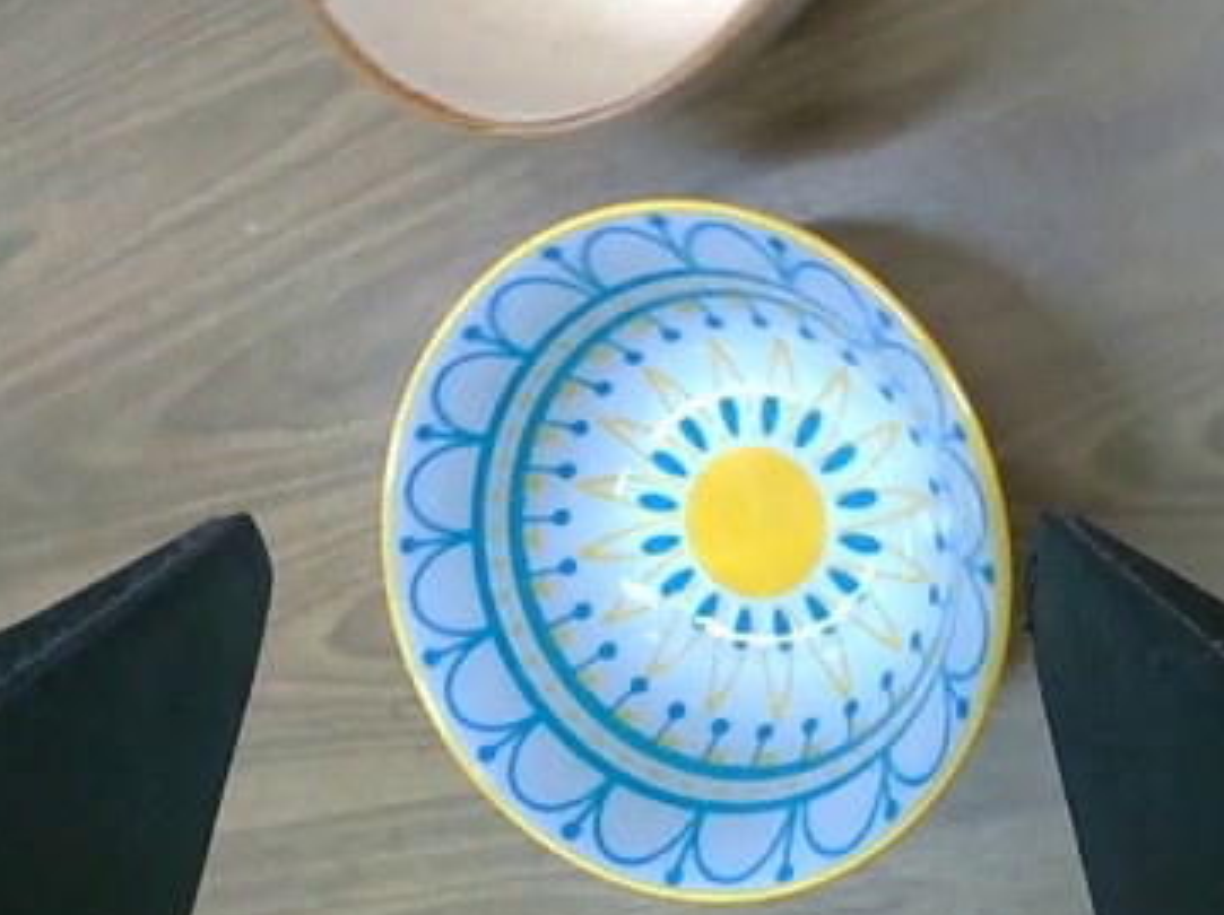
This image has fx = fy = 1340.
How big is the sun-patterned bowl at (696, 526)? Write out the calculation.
Real size ≈ 12.1 cm
Opposite edges: (696, 205), (696, 896)
Apparent size = 896 − 205 = 691 px
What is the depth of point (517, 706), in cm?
26.1
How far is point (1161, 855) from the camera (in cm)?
10.6
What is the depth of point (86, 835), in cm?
10.6
